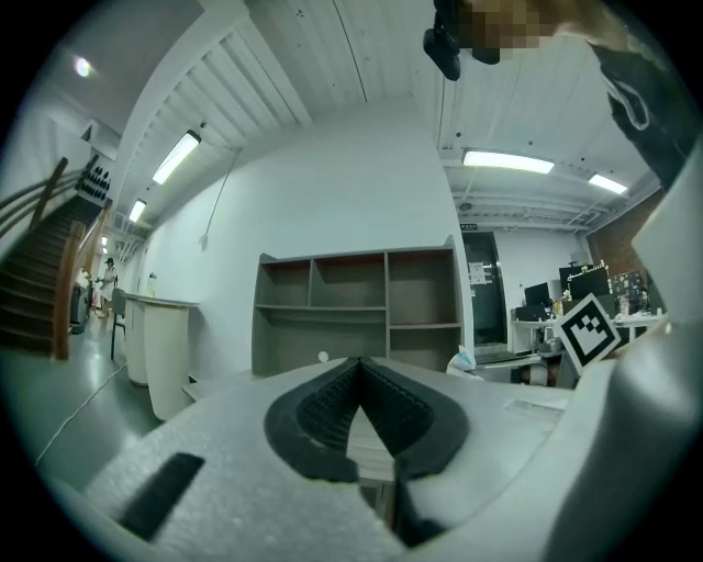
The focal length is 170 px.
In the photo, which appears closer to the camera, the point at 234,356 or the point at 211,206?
the point at 234,356

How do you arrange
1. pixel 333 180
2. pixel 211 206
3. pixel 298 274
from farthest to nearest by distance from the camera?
1. pixel 211 206
2. pixel 333 180
3. pixel 298 274

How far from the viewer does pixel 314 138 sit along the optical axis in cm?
107.3

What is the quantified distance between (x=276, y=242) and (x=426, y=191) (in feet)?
2.917

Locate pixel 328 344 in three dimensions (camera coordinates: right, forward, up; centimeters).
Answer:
(-11.4, 71.2, -29.1)

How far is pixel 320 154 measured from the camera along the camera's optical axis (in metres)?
1.007

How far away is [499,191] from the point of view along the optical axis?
1.870m

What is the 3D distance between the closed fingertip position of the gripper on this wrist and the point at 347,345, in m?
0.627

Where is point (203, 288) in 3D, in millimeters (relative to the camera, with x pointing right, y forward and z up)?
(-1200, 1053, -68)

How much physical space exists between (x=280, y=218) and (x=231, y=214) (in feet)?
1.963

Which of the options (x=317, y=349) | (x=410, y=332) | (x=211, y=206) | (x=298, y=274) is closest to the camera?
(x=410, y=332)

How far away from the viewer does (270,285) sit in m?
0.811

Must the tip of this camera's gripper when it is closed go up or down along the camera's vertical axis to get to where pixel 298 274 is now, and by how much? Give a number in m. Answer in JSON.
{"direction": "up", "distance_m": 0.077}

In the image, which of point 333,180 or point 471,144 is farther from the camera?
point 471,144

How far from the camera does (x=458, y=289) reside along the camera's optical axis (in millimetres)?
513

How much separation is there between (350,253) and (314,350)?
47.3cm

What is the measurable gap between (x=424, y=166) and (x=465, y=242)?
2919mm

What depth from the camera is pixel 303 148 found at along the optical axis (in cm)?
107.5

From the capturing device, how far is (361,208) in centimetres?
82.7

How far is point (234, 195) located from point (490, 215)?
13.336 ft

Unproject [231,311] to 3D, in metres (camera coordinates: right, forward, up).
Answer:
(-0.801, 0.925, -0.206)

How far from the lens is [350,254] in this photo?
64.1 cm

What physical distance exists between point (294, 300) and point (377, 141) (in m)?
1.131

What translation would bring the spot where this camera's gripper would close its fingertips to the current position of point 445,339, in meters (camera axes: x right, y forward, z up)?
(0.358, 0.486, -0.189)

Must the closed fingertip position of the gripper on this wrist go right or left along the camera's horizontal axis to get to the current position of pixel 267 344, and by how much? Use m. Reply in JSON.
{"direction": "left", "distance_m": 0.449}

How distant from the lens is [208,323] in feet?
3.181

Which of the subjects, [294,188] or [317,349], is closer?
[317,349]
